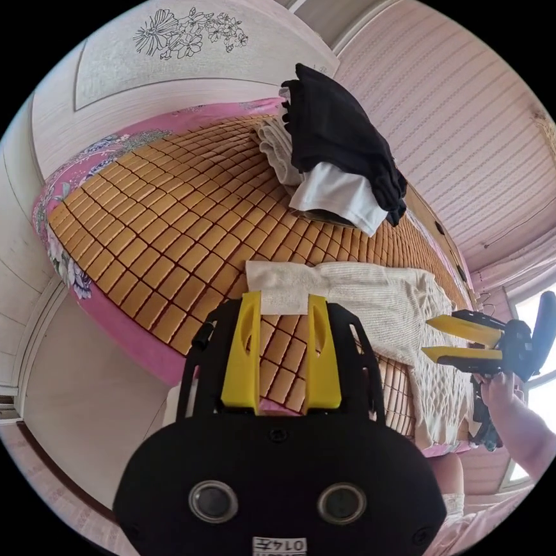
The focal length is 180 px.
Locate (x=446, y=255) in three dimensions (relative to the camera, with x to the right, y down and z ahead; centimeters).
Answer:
(118.3, -18.6, 91.9)

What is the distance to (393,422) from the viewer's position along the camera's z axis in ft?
0.72

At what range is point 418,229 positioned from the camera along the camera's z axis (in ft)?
2.47

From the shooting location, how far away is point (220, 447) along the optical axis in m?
0.04

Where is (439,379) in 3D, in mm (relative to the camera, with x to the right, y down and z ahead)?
(439, 266, 313)

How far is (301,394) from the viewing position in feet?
0.65

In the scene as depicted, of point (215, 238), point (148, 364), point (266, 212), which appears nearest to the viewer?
point (148, 364)

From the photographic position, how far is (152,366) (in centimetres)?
15.1

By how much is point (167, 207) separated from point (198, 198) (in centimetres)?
5.3

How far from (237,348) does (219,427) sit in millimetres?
37

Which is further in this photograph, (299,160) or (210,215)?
(210,215)

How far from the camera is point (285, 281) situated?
0.24 metres

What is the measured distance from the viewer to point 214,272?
225 millimetres

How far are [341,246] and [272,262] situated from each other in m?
0.18

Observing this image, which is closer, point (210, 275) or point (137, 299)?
point (137, 299)

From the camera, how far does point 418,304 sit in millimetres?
405

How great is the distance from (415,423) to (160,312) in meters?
0.52

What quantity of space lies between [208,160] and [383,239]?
1.591 ft

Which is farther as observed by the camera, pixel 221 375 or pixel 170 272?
pixel 170 272

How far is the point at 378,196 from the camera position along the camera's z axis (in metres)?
0.25

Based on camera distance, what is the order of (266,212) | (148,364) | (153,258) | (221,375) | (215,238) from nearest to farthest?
(221,375), (148,364), (153,258), (215,238), (266,212)

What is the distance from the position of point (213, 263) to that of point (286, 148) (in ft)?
0.94

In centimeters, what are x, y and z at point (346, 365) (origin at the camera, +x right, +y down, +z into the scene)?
(3.0, 3.8, 7.0)
